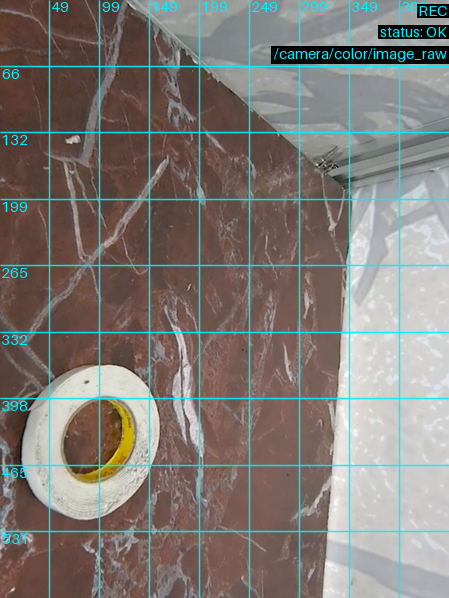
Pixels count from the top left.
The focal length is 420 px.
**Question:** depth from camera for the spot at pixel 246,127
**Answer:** Maybe 12.8 in.

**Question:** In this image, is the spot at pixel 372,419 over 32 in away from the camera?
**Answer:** No.

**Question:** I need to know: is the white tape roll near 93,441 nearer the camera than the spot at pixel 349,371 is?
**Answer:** Yes.

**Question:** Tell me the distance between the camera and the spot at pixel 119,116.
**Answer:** 9.3 in.

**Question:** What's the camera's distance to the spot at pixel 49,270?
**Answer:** Estimated at 7.8 in.

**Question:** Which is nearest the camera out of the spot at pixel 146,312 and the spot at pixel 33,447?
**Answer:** Going with the spot at pixel 33,447.

